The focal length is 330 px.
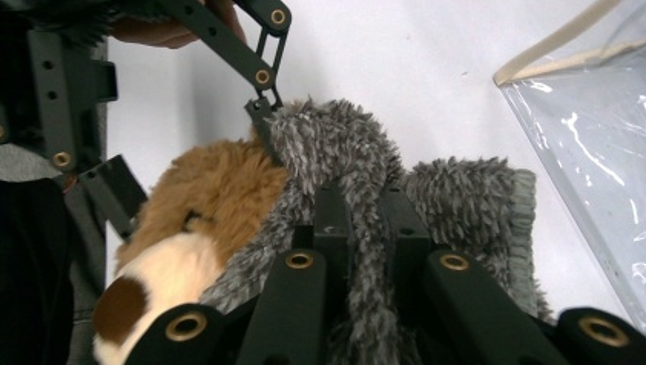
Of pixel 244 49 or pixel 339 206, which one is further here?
pixel 244 49

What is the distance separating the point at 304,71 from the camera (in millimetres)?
268

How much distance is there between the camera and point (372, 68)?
26.8 centimetres

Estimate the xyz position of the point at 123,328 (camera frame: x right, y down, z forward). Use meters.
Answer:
(-0.067, 0.050, 0.111)

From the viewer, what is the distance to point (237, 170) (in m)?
0.134

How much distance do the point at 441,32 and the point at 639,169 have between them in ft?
0.573

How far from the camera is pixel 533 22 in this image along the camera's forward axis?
285 millimetres

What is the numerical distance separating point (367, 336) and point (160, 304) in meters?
0.078

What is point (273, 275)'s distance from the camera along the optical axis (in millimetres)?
64

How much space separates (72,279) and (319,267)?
31.7cm

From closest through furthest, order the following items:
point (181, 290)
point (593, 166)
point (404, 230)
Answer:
point (404, 230) < point (181, 290) < point (593, 166)

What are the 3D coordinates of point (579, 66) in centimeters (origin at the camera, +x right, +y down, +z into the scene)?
(20.3, -9.2, 26.2)

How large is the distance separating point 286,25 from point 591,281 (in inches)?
8.78

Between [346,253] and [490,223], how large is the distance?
3.9 centimetres

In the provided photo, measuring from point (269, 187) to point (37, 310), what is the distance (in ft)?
0.900

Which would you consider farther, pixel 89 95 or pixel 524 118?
pixel 524 118

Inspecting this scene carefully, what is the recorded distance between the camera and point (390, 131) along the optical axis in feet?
0.799

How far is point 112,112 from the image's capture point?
25.6cm

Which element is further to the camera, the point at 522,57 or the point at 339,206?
the point at 522,57

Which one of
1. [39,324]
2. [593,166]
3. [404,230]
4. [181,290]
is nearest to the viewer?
[404,230]

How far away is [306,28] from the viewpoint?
287mm

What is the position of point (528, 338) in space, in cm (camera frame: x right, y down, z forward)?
(3.1, 2.3, 4.9)

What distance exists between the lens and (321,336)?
0.051 m
